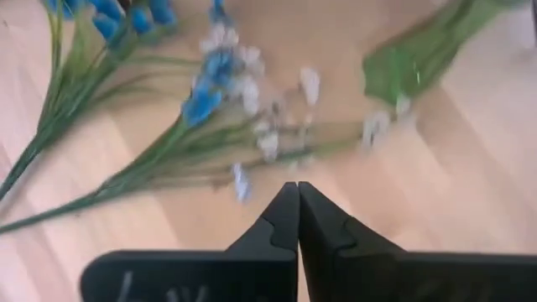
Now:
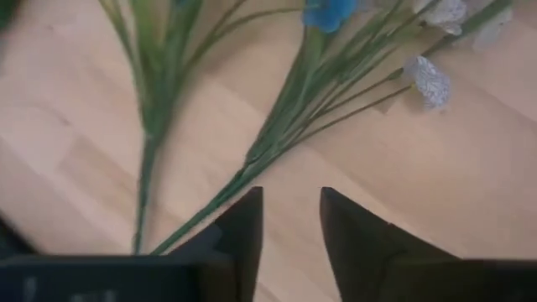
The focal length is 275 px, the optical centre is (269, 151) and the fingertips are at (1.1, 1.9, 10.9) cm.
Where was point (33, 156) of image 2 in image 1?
out of view
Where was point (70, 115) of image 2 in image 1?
out of view
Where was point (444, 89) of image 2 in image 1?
[248, 192]
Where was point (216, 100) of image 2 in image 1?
[104, 132]
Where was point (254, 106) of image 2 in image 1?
[129, 146]
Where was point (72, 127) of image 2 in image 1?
out of view
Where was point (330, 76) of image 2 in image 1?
[181, 152]
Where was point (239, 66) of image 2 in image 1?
[131, 116]
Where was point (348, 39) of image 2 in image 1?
[203, 133]
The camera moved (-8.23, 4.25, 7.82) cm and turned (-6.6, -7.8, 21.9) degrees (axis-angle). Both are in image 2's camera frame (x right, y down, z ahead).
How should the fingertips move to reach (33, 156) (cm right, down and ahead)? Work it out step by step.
In image 1: out of view, so can't triangulate
Depth by eye ~ 21.3 cm
Right of the camera ~ -18.5 cm
Down from the camera ~ 0.4 cm
Offset = (right, down, depth) - fingertips = (-18.5, 0.4, 21.3) - (1.1, 1.9, 10.9) = (-19.6, -1.5, 10.4) cm
Is that point where the fingertips would close? no
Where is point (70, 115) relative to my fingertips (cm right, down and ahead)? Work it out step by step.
In image 1: out of view, so can't triangulate
Depth by eye ~ 20.8 cm
Right of the camera ~ -15.2 cm
Down from the camera ~ -2.7 cm
Offset = (right, down, depth) - fingertips = (-15.2, -2.7, 20.8) - (1.1, 1.9, 10.9) = (-16.3, -4.6, 9.9) cm
Is that point where the fingertips would close? no
